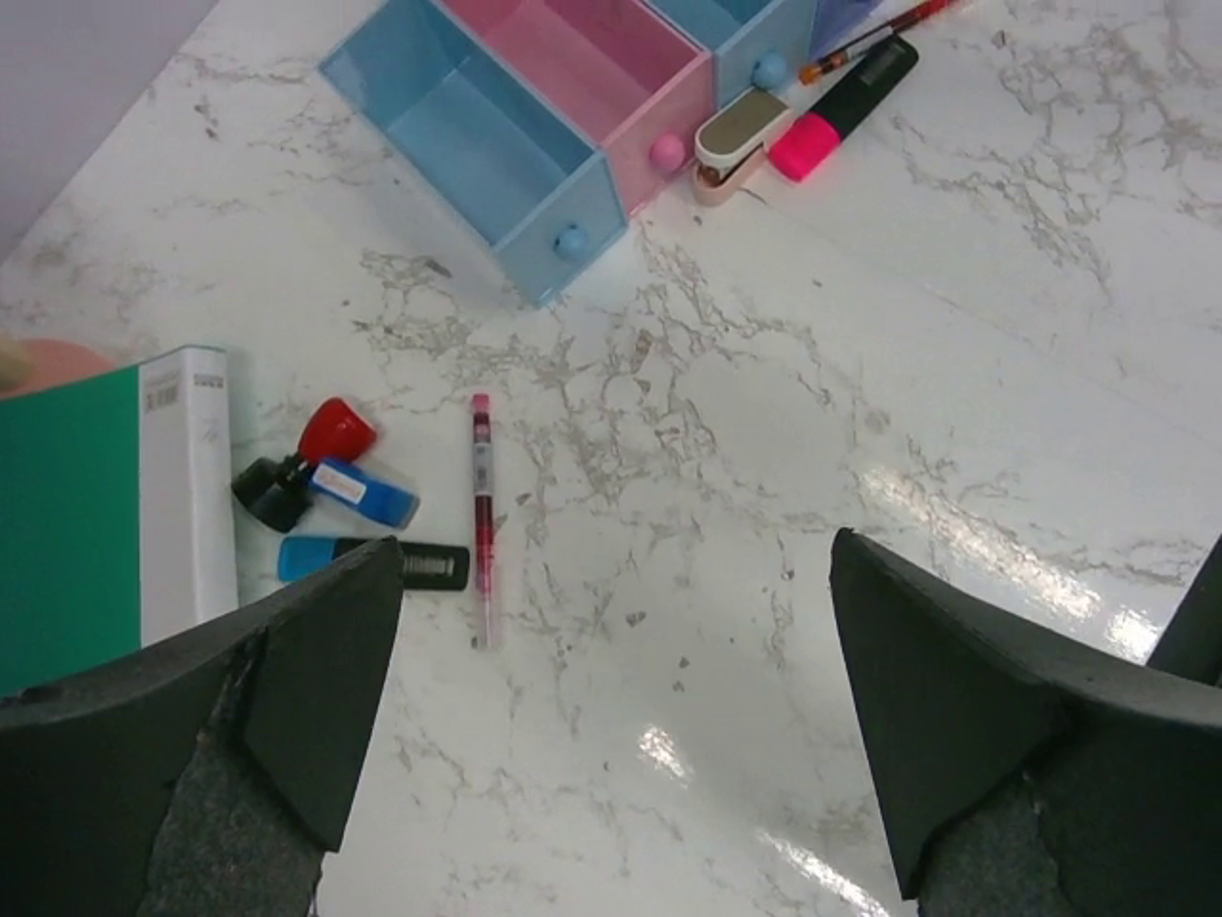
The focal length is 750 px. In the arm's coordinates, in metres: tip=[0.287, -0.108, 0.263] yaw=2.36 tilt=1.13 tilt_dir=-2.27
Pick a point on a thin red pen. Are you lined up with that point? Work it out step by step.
Thin red pen: pixel (482, 518)
Going straight down, the gripper lands at: (708, 612)
Gap right in the picture ≈ -0.120 m
Gap up in the picture ≈ 0.051 m
Picture right, in the arm's axes = (cos(yaw), sin(yaw)) = (cos(2.36), sin(2.36)) = (-0.710, 0.704)
Picture up, in the arm's axes = (-sin(yaw), cos(yaw)) = (-0.704, -0.710)
Move = gap right × picture right + gap up × picture up = -0.120 × (-0.710, 0.704) + 0.051 × (-0.704, -0.710) = (0.049, -0.121) m
Target = tip + move = (0.287, -0.108) + (0.049, -0.121) = (0.336, -0.229) m
Length of the move = √(0.049² + (-0.121)²) = 0.131 m
Lined up (within 0.02 m)? 0.131 ≥ 0.02, so no
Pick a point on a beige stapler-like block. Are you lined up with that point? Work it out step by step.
Beige stapler-like block: pixel (743, 140)
Going straight down, the gripper lands at: (708, 612)
Gap right in the picture ≈ 0.031 m
Gap up in the picture ≈ 0.247 m
Picture right, in the arm's axes = (cos(yaw), sin(yaw)) = (cos(2.36), sin(2.36)) = (-0.710, 0.704)
Picture up, in the arm's axes = (-sin(yaw), cos(yaw)) = (-0.704, -0.710)
Move = gap right × picture right + gap up × picture up = 0.031 × (-0.710, 0.704) + 0.247 × (-0.704, -0.710) = (-0.196, -0.154) m
Target = tip + move = (0.287, -0.108) + (-0.196, -0.154) = (0.091, -0.262) m
Length of the move = √((-0.196)² + (-0.154)²) = 0.249 m
Lined up (within 0.02 m)? 0.249 ≥ 0.02, so no
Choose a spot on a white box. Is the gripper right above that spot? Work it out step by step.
White box: pixel (188, 488)
Going straight down, the gripper lands at: (708, 612)
Gap right in the picture ≈ -0.268 m
Gap up in the picture ≈ 0.065 m
Picture right, in the arm's axes = (cos(yaw), sin(yaw)) = (cos(2.36), sin(2.36)) = (-0.710, 0.704)
Picture up, in the arm's axes = (-sin(yaw), cos(yaw)) = (-0.704, -0.710)
Move = gap right × picture right + gap up × picture up = -0.268 × (-0.710, 0.704) + 0.065 × (-0.704, -0.710) = (0.145, -0.235) m
Target = tip + move = (0.287, -0.108) + (0.145, -0.235) = (0.432, -0.343) m
Length of the move = √(0.145² + (-0.235)²) = 0.276 m
Lined up (within 0.02 m)? 0.276 ≥ 0.02, so no
